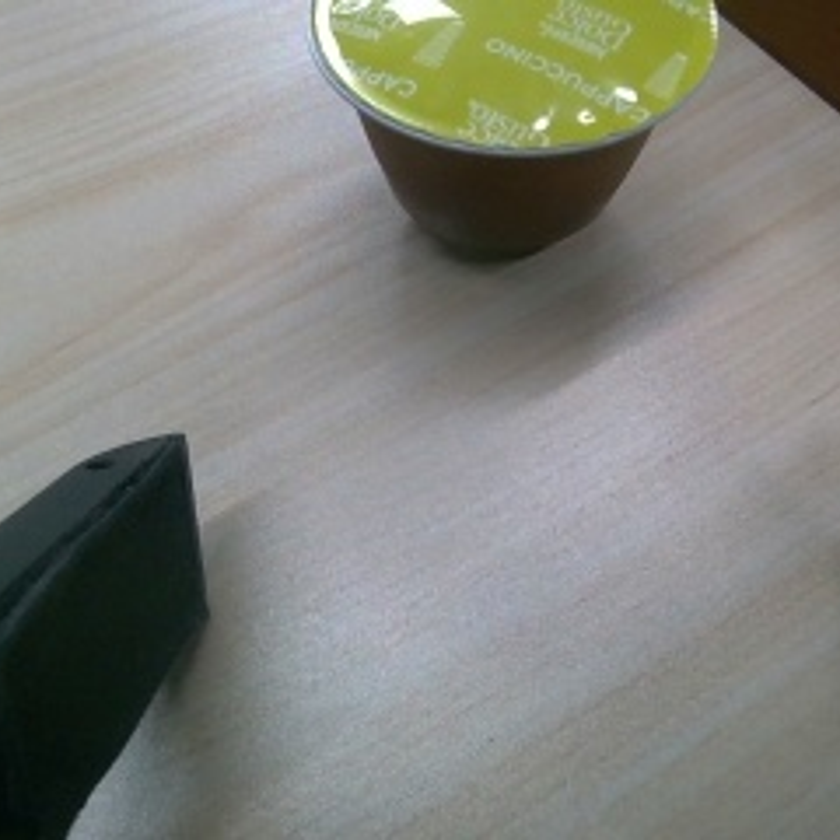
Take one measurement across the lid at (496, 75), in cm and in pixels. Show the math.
Real size ~ 5.0 cm
Opposite edges: (327, 75), (701, 75)
Size in pixels = 701 - 327 = 374 px
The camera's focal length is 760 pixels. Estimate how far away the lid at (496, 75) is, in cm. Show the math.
Depth = focal length * real size / size in pixels = 760 * 5.0 / 374 = 10.2 cm
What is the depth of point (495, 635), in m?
0.103
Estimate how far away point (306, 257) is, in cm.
13.1
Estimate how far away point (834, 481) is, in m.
0.113
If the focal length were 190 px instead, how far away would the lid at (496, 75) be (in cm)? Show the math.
Depth = focal length * real size / size in pixels = 190 * 5.0 / 374 = 2.5 cm
